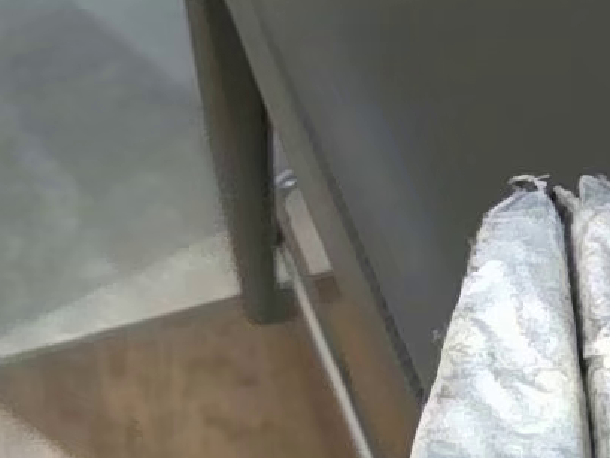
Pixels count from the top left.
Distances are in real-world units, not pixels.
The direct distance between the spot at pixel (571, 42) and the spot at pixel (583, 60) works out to 0.01 meters.
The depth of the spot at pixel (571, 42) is 0.33 meters.
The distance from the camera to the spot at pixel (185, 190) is 0.99 meters.
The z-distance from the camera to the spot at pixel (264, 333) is 0.91 meters.
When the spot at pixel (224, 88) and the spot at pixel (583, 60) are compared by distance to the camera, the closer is the spot at pixel (583, 60).
